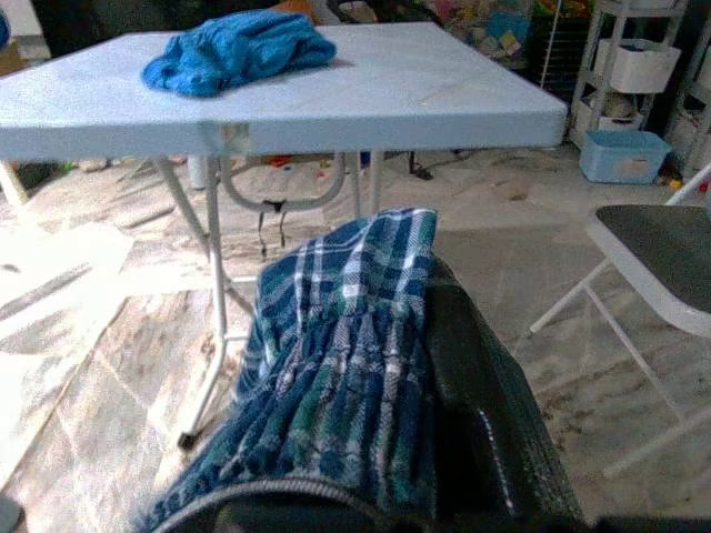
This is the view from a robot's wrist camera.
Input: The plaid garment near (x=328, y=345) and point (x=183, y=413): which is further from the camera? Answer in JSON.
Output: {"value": "point (x=183, y=413)"}
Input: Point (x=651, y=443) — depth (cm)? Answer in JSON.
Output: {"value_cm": 81.1}
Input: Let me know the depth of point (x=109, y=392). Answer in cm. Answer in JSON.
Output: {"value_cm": 109.8}
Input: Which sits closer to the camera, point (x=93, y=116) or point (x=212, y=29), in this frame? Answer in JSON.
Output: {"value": "point (x=93, y=116)"}
